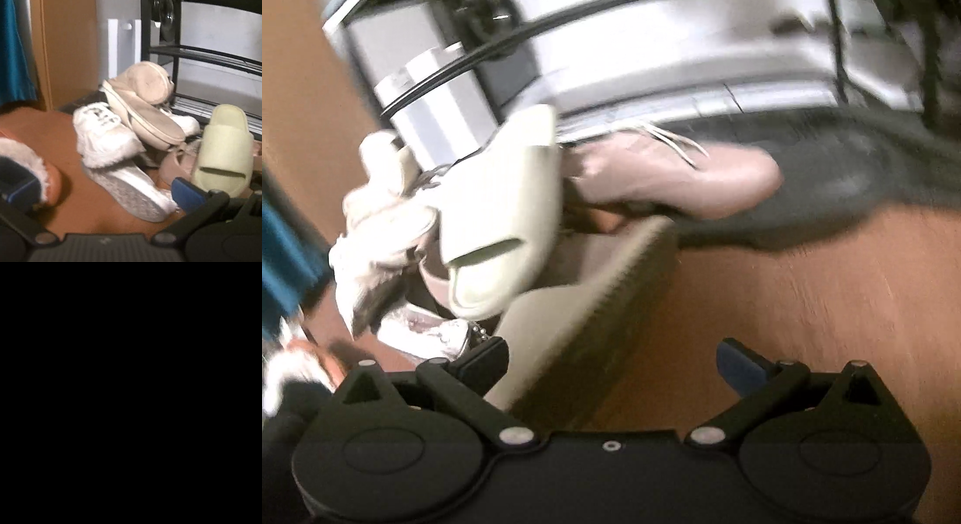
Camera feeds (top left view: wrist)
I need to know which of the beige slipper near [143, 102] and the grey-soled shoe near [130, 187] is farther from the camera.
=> I'd go with the beige slipper.
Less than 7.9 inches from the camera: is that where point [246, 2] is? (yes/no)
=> No
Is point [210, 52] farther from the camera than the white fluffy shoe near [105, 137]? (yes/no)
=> Yes
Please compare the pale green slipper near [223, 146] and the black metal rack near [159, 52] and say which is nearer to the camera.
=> The pale green slipper, it seems.
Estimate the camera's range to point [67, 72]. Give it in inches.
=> About 29.5 inches.
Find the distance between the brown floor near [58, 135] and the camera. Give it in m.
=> Maybe 0.590 meters.
